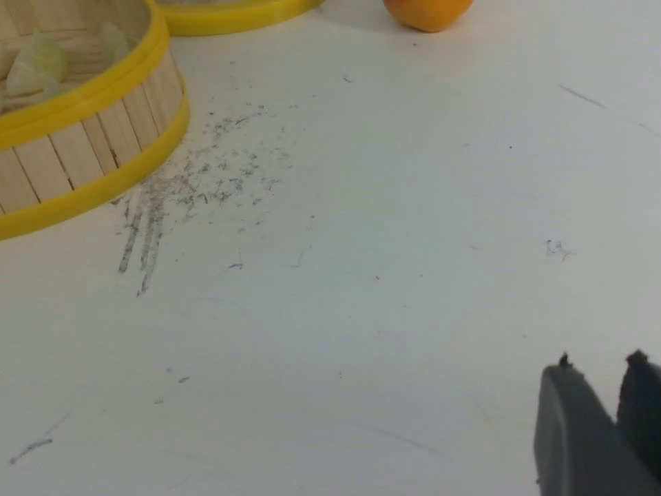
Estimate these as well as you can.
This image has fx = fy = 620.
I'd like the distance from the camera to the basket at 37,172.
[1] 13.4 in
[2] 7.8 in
[1] 13.4 in
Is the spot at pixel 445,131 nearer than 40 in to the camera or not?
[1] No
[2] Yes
[2] Yes
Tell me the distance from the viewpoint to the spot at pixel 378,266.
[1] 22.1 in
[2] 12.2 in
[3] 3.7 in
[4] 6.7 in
[2] 12.2 in
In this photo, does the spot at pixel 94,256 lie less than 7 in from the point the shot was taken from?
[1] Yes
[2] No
[2] No
